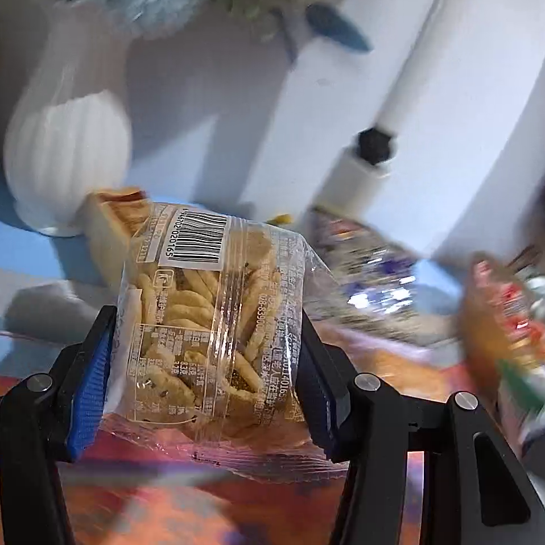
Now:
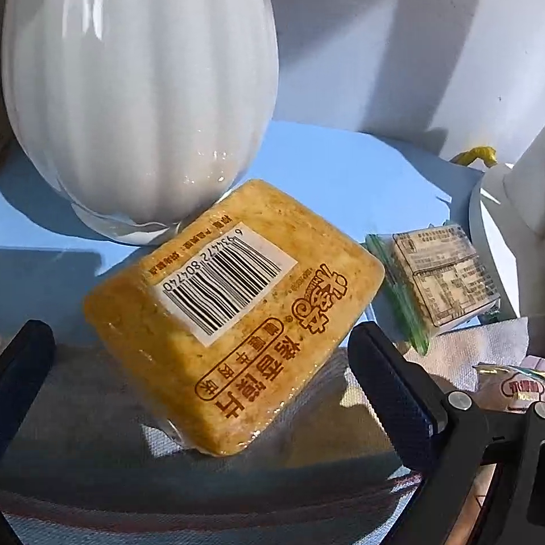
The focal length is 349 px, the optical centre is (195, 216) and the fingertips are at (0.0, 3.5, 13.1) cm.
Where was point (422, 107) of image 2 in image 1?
[234, 187]
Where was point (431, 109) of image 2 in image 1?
[240, 188]
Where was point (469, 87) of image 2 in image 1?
[271, 173]
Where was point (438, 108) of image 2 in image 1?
[246, 188]
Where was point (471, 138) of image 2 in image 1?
[275, 210]
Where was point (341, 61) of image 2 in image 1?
[179, 156]
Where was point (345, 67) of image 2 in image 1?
[181, 161]
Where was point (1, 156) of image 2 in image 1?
out of view
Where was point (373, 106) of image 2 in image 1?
[199, 187]
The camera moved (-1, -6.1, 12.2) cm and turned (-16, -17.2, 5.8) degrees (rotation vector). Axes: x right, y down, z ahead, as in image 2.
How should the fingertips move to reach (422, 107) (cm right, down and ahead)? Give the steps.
Same point in image 1: (234, 187)
Lens distortion: too large to triangulate
Estimated depth ≈ 17.2 cm
Right of the camera ≈ 13.8 cm
Down from the camera ≈ -6.7 cm
Offset = (right, down, depth) - fingertips = (13.8, -6.7, 17.2) - (0.0, 3.5, 13.1) = (13.8, -10.2, 4.1) cm
If I closed now, would that point be between the fingertips? no
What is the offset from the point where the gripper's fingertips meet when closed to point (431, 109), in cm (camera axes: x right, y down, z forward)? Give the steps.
Same point in image 1: (240, 188)
Lens distortion: too large to triangulate
Estimated depth ≈ 17.2 cm
Right of the camera ≈ 14.6 cm
Down from the camera ≈ -6.7 cm
Offset = (right, down, depth) - fingertips = (14.6, -6.7, 17.2) - (0.0, 3.5, 13.1) = (14.6, -10.2, 4.1) cm
If I closed now, would that point be between the fingertips? no
